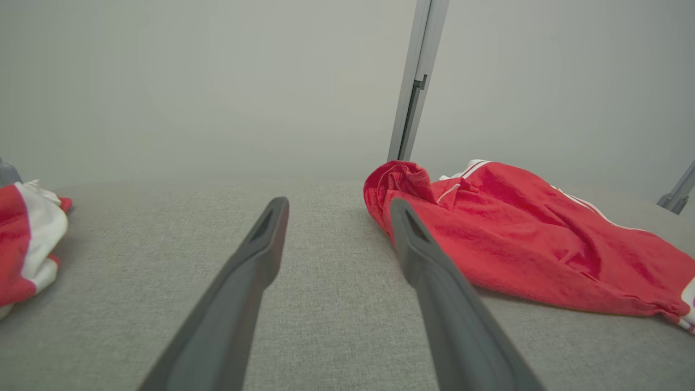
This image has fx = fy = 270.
**Compute the depth difference, the spot at pixel (362, 152) minus the spot at pixel (123, 225). Roughly is fine. Use a full sentence.**
How much farther the spot at pixel (362, 152) is than the spot at pixel (123, 225) from the camera: 432 mm.

**What's the distance from my viewpoint to the spot at pixel (307, 330)? Roughly is fine. Use a full sentence.**
The estimated depth of the spot at pixel (307, 330) from the camera is 192 mm.

**Give me the range from the camera to the spot at pixel (565, 314). Roughly is fine. Use a full sentence.**
The estimated depth of the spot at pixel (565, 314) from the camera is 221 mm.

